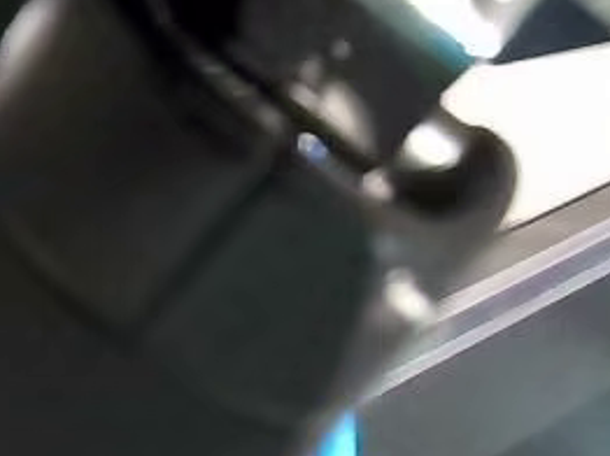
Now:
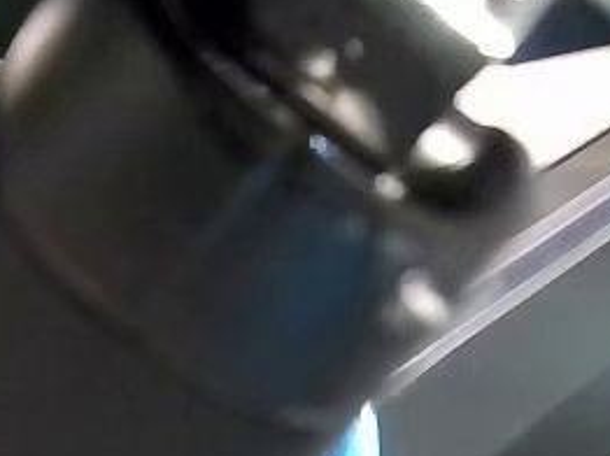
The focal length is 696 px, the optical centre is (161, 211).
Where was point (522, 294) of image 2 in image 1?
[466, 344]
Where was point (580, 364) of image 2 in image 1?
[518, 421]
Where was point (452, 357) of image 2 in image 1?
[391, 396]
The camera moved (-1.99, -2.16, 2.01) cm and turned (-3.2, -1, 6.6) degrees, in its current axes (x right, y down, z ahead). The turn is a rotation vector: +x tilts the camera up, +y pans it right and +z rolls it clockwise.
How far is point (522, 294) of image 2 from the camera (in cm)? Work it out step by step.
In image 1: (466, 344)
Lens distortion: small
Corrected for the turn = (466, 344) rotated by (3.2, 1, -6.6) degrees = (489, 269)
Disparity in x = 489 − 522 = -33 px
Pixels from centre = 489 − 161 = 328 px
Depth = (focal length × move right − pixels from centre × move ahead) ÷ disparity = (696 × (-1.99) − 328 × 2.01) ÷ (-33) = (-1385.04 − 659.28) ÷ (-33) = -2044.32 ÷ (-33) = 61.9 cm
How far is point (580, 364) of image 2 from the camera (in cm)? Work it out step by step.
In image 1: (518, 421)
Lens distortion: small
Corrected for the turn = (518, 421) rotated by (3.2, 1, -6.6) degrees = (548, 338)
Disparity in x = 548 − 580 = -32 px
Pixels from centre = 548 − 161 = 387 px
Depth = (focal length × move right − pixels from centre × move ahead) ÷ disparity = (696 × (-1.99) − 387 × 2.01) ÷ (-32) = (-1385.04 − 777.87) ÷ (-32) = -2162.91 ÷ (-32) = 67.6 cm
